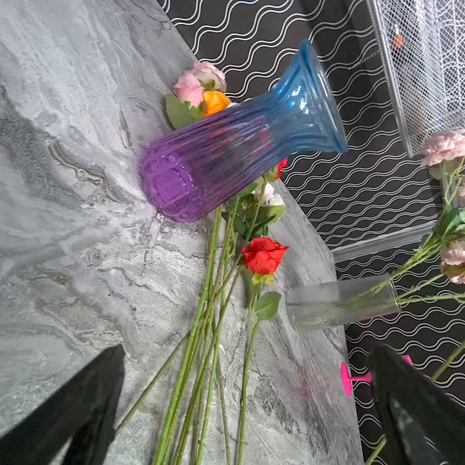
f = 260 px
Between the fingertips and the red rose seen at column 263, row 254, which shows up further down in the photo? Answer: the fingertips
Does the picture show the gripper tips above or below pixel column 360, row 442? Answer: above
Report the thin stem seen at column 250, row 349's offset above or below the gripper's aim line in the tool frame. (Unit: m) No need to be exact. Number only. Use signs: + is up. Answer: -0.25
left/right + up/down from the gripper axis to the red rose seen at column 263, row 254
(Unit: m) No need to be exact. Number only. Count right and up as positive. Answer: [+0.03, -0.13]
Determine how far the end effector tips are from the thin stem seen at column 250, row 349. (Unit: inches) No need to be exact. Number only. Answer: 13
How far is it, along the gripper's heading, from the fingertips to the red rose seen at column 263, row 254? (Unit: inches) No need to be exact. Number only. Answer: 10
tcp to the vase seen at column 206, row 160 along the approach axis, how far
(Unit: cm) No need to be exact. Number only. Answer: 21
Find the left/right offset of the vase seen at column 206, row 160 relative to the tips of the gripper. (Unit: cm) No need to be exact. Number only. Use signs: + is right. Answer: -4
